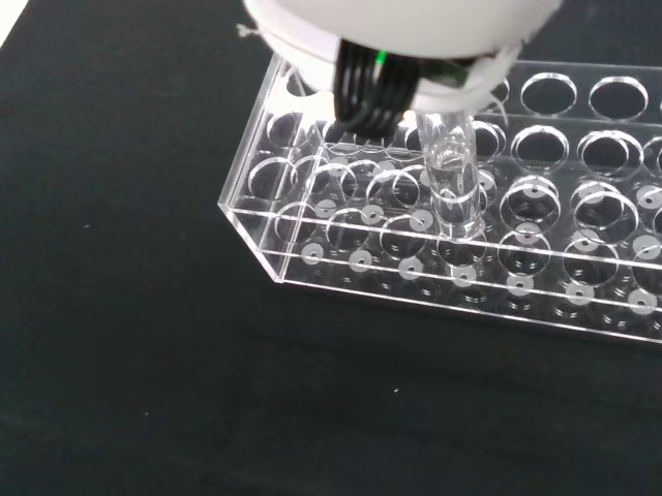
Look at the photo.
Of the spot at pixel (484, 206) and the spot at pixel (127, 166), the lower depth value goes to the spot at pixel (484, 206).
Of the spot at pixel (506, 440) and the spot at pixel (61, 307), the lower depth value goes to the spot at pixel (506, 440).
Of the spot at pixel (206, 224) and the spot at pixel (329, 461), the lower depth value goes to the spot at pixel (329, 461).
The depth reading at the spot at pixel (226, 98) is 36.4 cm.
